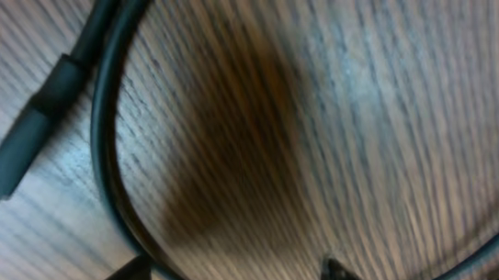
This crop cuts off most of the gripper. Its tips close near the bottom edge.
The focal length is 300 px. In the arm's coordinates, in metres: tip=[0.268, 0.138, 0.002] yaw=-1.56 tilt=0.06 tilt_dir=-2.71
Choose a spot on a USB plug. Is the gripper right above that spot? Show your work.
USB plug: pixel (12, 170)
Spot straight below the gripper: (234, 242)
Gap right in the image ≈ -0.063 m
Gap up in the image ≈ 0.034 m
Image right, in the arm's axes = (cos(yaw), sin(yaw)) = (cos(-1.56), sin(-1.56)) = (0.011, -1.000)
Image up, in the arm's axes = (-sin(yaw), cos(yaw)) = (1.000, 0.011)
Move = gap right × image right + gap up × image up = -0.063 × (0.011, -1.000) + 0.034 × (1.000, 0.011) = (0.033, 0.063) m
Goal = tip + move = (0.268, 0.138) + (0.033, 0.063) = (0.301, 0.201) m
Length of the move = √(0.033² + 0.063²) = 0.071 m
Lined up (within 0.02 m)? 0.071 ≥ 0.02, so no
